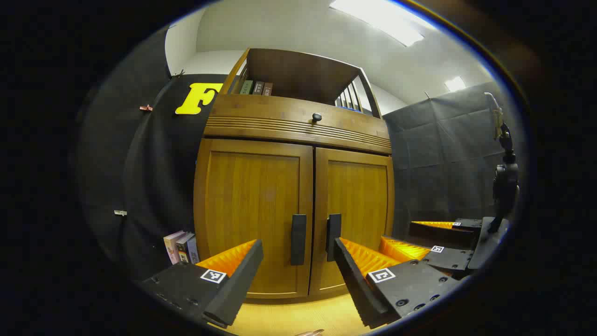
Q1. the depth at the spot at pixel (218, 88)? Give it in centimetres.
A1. 73.9 cm

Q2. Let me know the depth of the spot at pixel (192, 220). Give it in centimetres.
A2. 61.4 cm

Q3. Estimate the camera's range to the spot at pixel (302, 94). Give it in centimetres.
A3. 83.6 cm

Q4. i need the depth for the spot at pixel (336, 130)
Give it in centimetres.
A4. 39.5 cm

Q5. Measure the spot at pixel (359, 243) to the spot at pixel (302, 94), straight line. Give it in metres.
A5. 0.931 m

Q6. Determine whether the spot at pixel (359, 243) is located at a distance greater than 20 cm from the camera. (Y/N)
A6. Y

